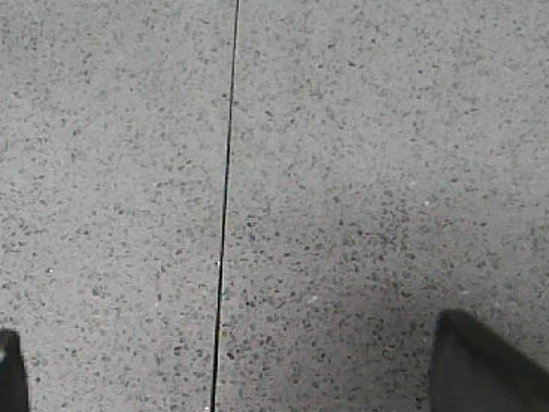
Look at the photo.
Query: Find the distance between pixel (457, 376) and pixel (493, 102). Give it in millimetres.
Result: 276
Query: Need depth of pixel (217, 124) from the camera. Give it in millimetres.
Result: 353
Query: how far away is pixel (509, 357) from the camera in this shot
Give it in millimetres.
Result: 100
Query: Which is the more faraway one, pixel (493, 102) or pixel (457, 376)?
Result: pixel (493, 102)
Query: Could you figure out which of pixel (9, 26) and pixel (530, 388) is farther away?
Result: pixel (9, 26)
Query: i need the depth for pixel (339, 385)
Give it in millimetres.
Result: 322
